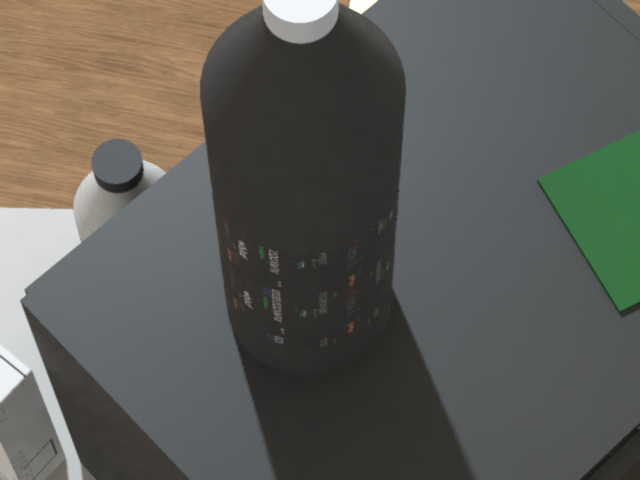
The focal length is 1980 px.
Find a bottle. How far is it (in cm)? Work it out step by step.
Location: (305, 179)
Opposite edges: (211, 187), (399, 187)
Size in pixels = 399 - 211 = 188 px
Real size: about 8.5 cm
Distance from the camera = focal length * real size / size in pixels = 1980 * 8.5 / 188 = 89.5 cm
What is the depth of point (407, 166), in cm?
108.7
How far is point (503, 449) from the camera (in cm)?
101.9
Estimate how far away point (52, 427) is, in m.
1.25
